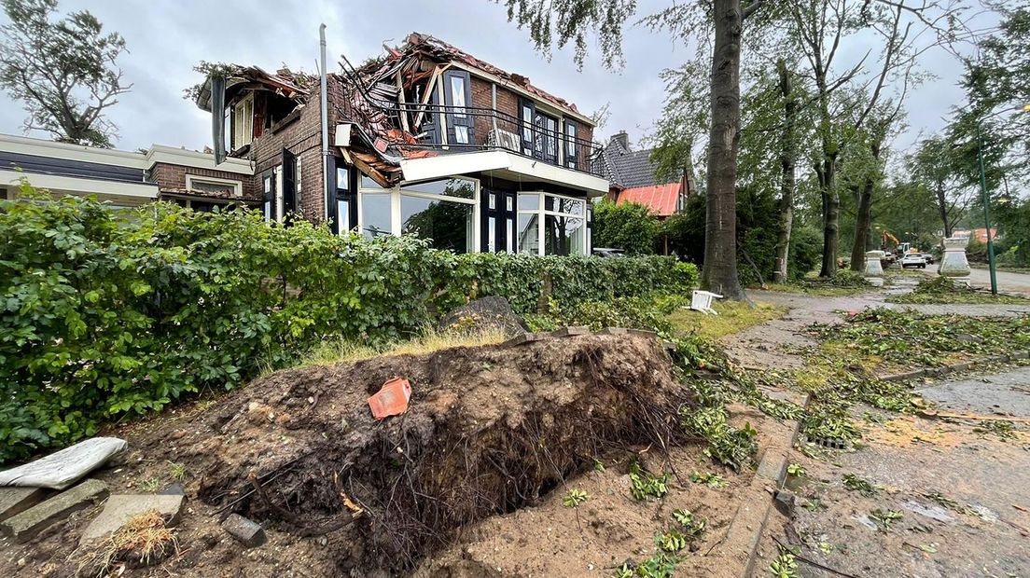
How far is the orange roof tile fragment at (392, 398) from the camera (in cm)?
276.8
